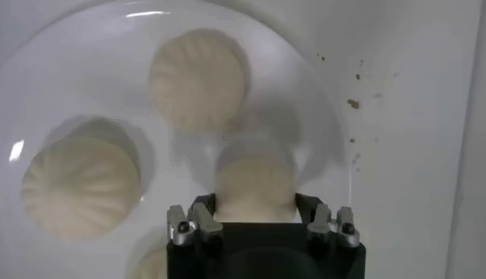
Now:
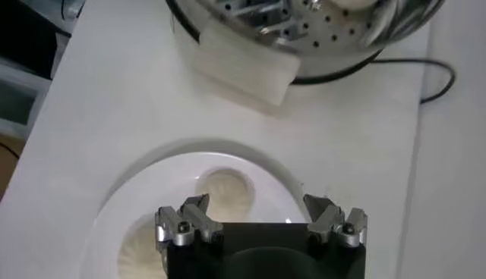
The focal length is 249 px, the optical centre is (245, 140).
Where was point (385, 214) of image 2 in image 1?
[442, 100]
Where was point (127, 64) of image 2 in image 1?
out of view
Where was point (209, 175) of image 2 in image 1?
[171, 47]
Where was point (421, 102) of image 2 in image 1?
out of view
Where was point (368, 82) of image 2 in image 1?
out of view
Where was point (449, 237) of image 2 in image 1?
out of view
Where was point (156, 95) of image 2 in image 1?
out of view
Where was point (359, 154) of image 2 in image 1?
[404, 11]
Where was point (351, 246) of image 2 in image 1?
on the gripper
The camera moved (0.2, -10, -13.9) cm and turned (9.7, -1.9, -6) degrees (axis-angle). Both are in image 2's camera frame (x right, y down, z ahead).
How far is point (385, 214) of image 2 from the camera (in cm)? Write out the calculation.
Match in image 1: (442, 100)
Lens distortion: small
Corrected for the turn = (442, 100) rotated by (-9.7, 1.9, 6) degrees = (456, 164)
Shift in x = 456 - 385 = 71 px
Pixels from centre = 456 - 245 = 211 px
Depth = (focal length * move right - pixels from centre * move ahead) / shift = (249 * 0.2 - 211 * (-13.9)) / 71 = (49.8 - (-2932.9)) / 71 = 2982.7 / 71 = 42.0 cm
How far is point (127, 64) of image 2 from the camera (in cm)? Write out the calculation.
Match in image 1: out of view, so can't triangulate
Depth ~ 38.1 cm
